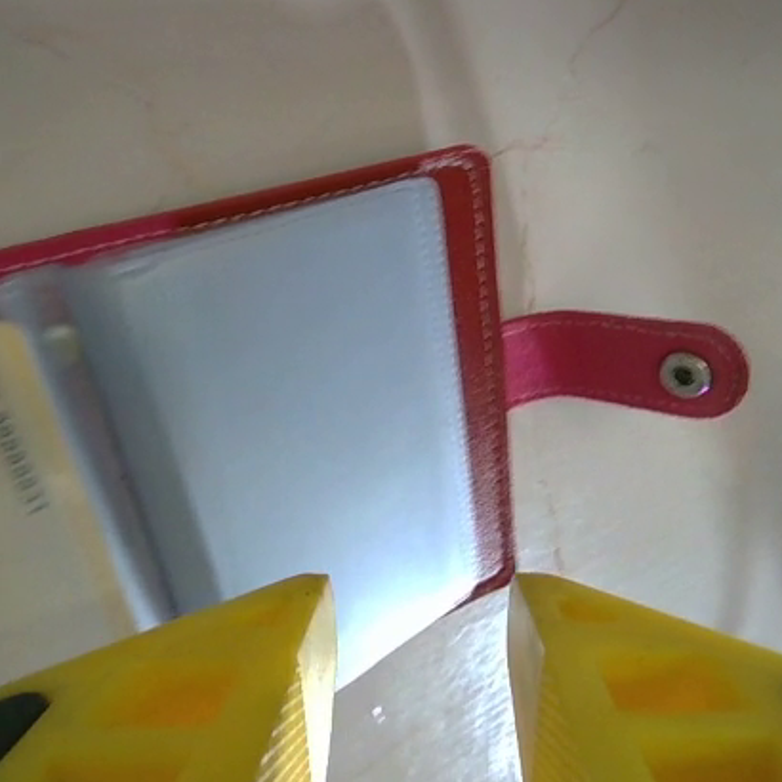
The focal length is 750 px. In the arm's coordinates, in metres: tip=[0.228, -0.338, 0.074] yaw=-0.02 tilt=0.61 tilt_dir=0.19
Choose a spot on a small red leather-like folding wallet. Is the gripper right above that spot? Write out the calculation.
Small red leather-like folding wallet: pixel (287, 370)
Going straight down, the gripper lands at: (272, 466)
Error right in the picture ≈ 0.004 m
Error up in the picture ≈ 0.017 m
Picture right, in the arm's axes = (cos(yaw), sin(yaw)) = (cos(-0.02), sin(-0.02)) = (1.000, -0.020)
Picture up, in the arm's axes = (-sin(yaw), cos(yaw)) = (0.020, 1.000)
Move = error right × picture right + error up × picture up = 0.004 × (1.000, -0.020) + 0.017 × (0.020, 1.000) = (0.004, 0.017) m
Goal = tip + move = (0.228, -0.338) + (0.004, 0.017) = (0.232, -0.321) m
Distance to move = √(0.004² + 0.017²) = 0.017 m
Lined up (within 0.02 m)? 0.017 < 0.02, so yes
